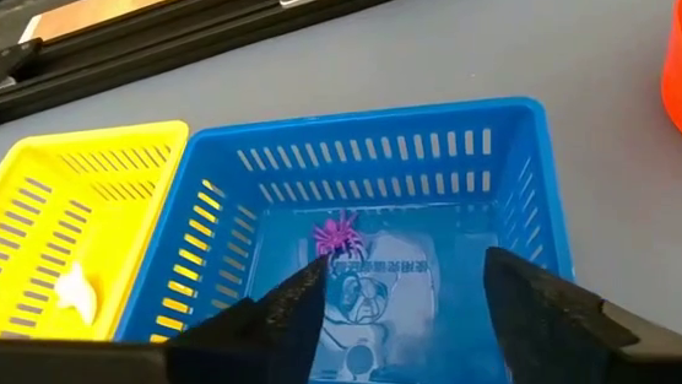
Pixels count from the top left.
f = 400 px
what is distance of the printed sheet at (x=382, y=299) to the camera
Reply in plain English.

It's about 17.7 centimetres away.

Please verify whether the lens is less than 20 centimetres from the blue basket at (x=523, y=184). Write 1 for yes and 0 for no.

1

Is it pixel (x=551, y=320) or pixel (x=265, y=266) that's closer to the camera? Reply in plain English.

Should be pixel (x=551, y=320).

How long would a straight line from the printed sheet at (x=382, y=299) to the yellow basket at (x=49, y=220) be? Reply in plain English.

About 19.7 centimetres apart.

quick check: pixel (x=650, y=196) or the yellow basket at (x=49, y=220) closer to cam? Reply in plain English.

It looks like pixel (x=650, y=196) is nearer.

